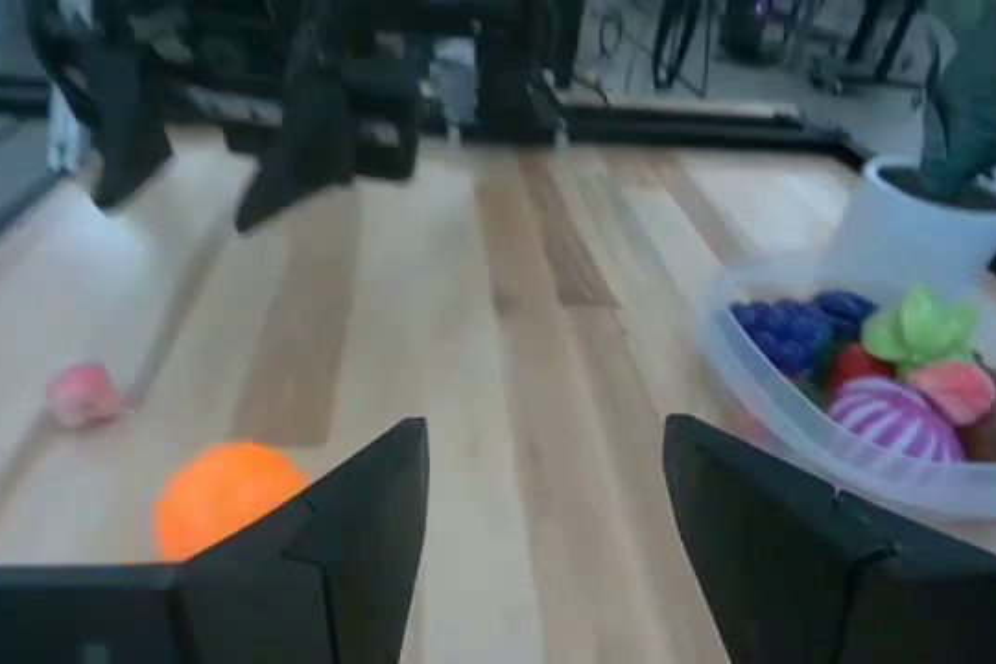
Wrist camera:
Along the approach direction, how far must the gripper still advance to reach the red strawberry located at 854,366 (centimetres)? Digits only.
17.7

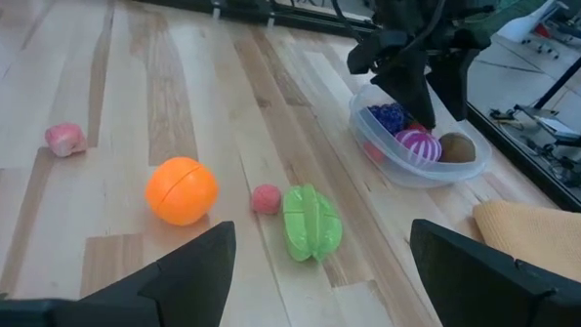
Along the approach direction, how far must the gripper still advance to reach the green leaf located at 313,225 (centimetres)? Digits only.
12.1

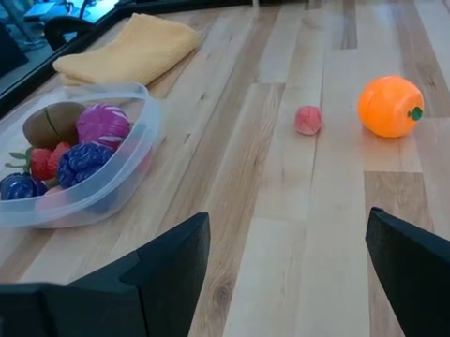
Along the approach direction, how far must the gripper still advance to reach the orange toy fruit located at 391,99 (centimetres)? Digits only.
17.1

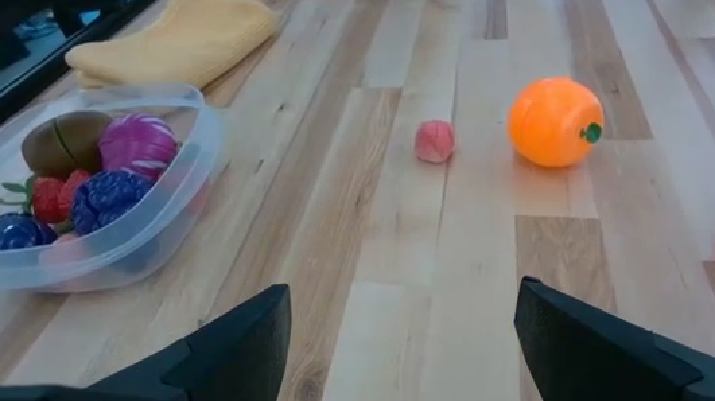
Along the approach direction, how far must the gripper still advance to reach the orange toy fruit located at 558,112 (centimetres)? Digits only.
17.0

